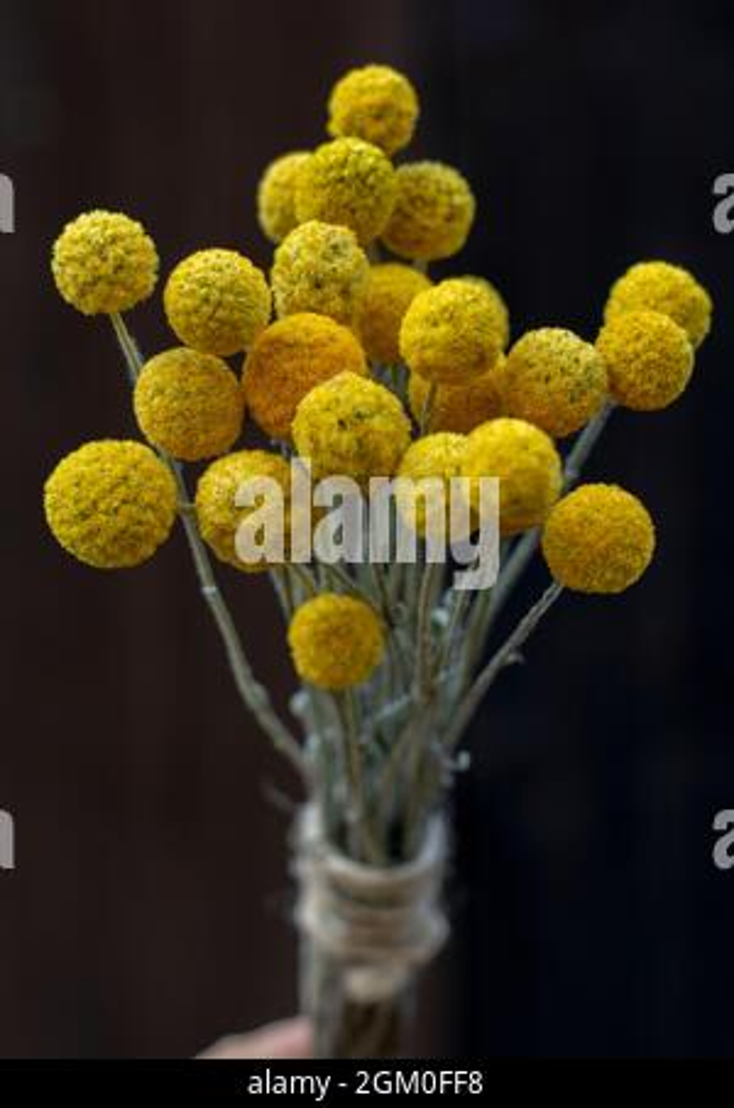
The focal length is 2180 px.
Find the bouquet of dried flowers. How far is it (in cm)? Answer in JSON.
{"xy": [397, 434], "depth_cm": 46.5}
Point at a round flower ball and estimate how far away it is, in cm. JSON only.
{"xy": [111, 505], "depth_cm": 47.0}
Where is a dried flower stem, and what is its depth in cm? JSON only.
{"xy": [218, 600], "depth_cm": 52.1}
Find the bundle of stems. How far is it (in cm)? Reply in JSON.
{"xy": [378, 720], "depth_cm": 55.4}
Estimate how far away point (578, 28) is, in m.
0.788
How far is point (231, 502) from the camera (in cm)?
47.3
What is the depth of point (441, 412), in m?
0.492
